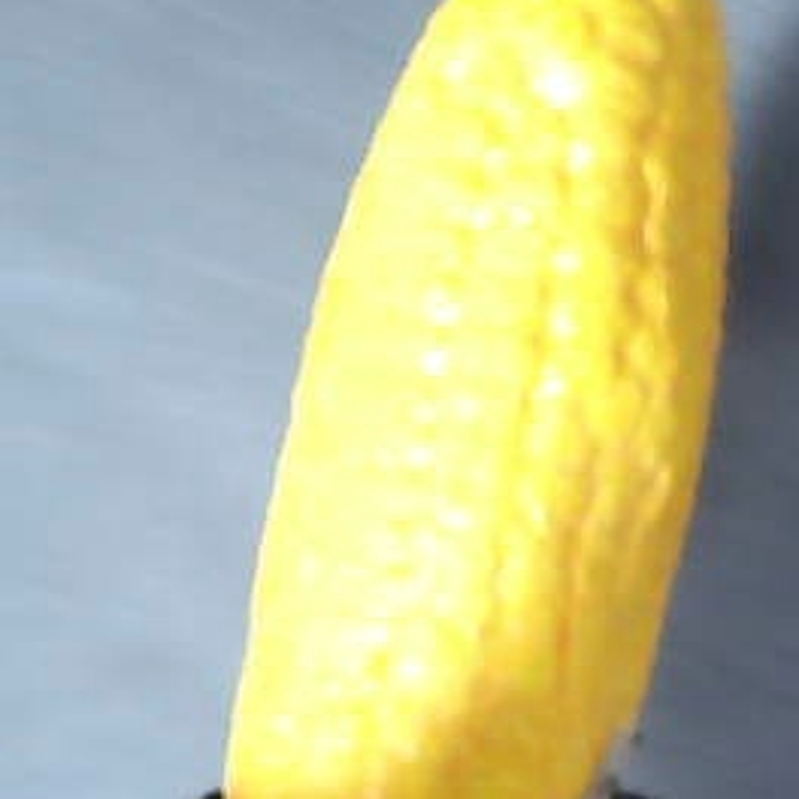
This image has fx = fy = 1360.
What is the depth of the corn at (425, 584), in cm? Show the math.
Actual span ≈ 3.5 cm
Endpoints: (258, 551), (659, 632)
Span in the image = sqrt((659 - 258)^2 + (632 - 551)^2) = 409 px
Distance = focal length * actual span / span in the image = 1360 * 3.5 / 409 = 11.6 cm
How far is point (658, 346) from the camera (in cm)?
11.0
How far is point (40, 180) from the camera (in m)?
0.232
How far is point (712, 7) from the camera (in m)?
0.120
